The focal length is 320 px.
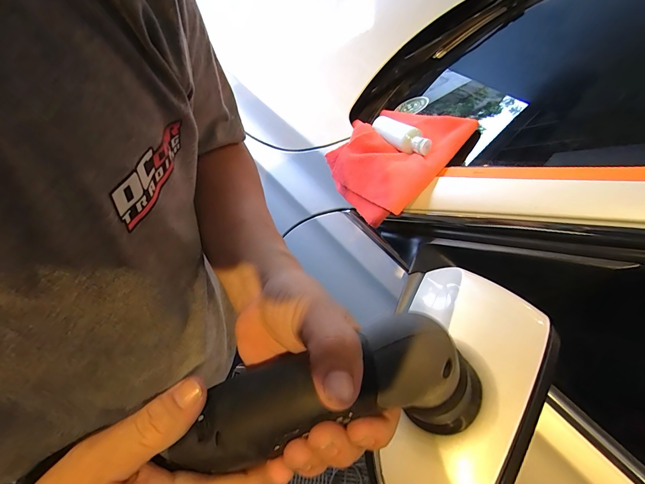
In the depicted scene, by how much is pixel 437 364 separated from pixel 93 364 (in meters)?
0.23

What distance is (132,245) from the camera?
0.20m

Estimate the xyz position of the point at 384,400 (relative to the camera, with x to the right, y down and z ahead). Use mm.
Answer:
(33, 86, 172)

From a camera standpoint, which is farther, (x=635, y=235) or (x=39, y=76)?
(x=635, y=235)

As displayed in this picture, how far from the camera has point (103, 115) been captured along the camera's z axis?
0.541 ft

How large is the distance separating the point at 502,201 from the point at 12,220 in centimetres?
41.1

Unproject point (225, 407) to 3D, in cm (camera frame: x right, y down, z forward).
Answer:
(-5.8, 9.9, 19.1)

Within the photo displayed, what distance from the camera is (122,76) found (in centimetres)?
17.1

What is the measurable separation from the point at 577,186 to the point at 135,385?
17.84 inches

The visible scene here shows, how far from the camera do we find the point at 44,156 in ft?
0.48

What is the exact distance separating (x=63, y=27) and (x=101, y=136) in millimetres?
48

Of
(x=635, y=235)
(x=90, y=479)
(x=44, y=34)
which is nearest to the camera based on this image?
(x=44, y=34)

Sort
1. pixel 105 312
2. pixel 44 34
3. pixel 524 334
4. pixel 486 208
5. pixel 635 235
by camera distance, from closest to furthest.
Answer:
pixel 44 34 < pixel 105 312 < pixel 524 334 < pixel 635 235 < pixel 486 208

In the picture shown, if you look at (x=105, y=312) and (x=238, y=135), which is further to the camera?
(x=238, y=135)

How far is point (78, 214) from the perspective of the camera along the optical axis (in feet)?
0.54

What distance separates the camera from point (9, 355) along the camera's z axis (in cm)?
17.1

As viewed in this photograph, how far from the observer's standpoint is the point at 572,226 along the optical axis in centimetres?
32.4

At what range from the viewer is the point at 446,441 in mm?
240

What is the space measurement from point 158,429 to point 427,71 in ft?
2.55

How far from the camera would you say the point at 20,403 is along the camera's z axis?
0.620 ft

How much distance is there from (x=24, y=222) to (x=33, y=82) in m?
0.06

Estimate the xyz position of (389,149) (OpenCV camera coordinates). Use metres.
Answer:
(0.102, -0.142, 0.487)

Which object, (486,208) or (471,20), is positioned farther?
(471,20)
